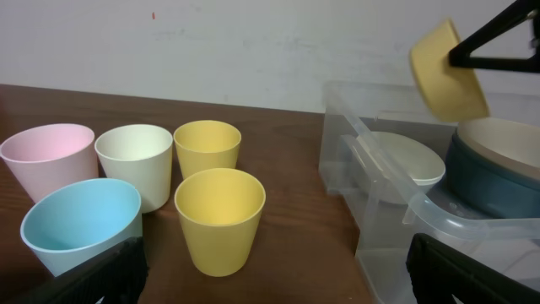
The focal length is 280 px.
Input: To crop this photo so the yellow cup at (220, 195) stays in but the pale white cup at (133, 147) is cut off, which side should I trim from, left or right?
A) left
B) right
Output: A
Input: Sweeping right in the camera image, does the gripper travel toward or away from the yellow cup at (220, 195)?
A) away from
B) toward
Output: A
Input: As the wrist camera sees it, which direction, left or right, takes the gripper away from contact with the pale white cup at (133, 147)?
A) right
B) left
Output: A
